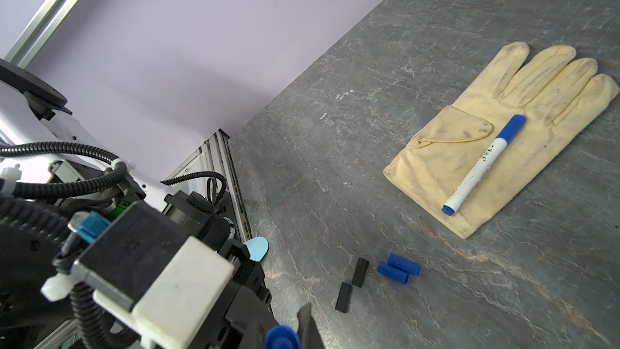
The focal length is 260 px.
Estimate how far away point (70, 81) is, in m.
0.535
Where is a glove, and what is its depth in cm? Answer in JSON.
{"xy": [541, 84], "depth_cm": 30.8}
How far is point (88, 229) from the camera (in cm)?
10.0
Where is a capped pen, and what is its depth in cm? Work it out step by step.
Location: (481, 164)
Edge pixels: (446, 213), (522, 115)
Size in the image = √((522 − 446)² + (213 − 115)²) = 124 px
Actual size ≈ 14.0 cm
Distance = focal length × actual size / size in the image = 260 × 14.0 / 124 = 29.4 cm
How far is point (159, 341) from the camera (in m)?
0.086
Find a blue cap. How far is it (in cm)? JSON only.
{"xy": [280, 347], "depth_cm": 7.8}
